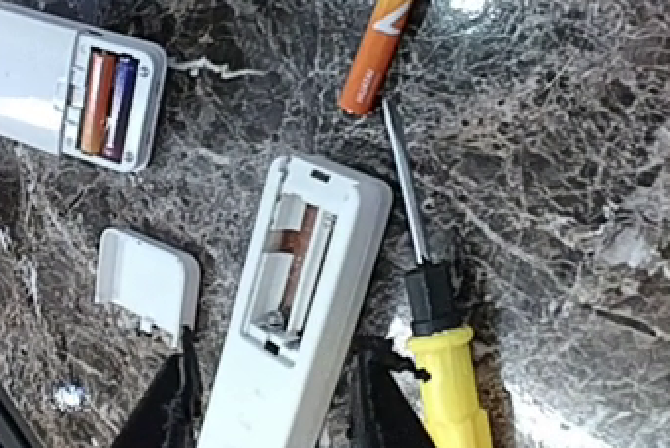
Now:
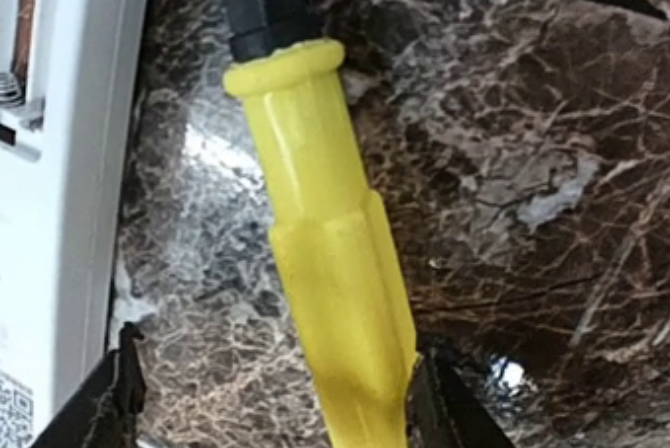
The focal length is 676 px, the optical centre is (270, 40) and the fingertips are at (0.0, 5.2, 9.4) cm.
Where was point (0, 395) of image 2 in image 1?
out of view
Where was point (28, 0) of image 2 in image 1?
[295, 271]
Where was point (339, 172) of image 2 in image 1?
[462, 399]
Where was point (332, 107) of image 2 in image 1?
[462, 365]
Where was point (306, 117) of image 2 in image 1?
[447, 369]
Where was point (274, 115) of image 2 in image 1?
[430, 366]
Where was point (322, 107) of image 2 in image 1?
[456, 364]
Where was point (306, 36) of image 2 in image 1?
[451, 326]
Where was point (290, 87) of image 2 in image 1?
[439, 352]
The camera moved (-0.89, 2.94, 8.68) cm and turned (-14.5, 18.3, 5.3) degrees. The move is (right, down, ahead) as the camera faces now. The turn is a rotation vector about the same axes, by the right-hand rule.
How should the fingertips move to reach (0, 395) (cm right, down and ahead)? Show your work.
Match in image 1: out of view, so can't triangulate
Estimated depth ≈ 12.6 cm
Right of the camera ≈ -5.9 cm
Down from the camera ≈ 7.8 cm
Offset = (right, down, depth) - fingertips = (-5.9, 7.8, 12.6) - (0.0, 5.2, 9.4) = (-5.9, 2.6, 3.2) cm
Between the fingers? no
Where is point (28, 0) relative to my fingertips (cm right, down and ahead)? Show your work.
Match in image 1: (295, 271)
Lens distortion: too large to triangulate
Estimated depth ≈ 12.3 cm
Right of the camera ≈ -4.6 cm
Down from the camera ≈ -0.8 cm
Offset = (right, down, depth) - fingertips = (-4.6, -0.8, 12.3) - (0.0, 5.2, 9.4) = (-4.6, -6.0, 2.9) cm
Between the fingers? no
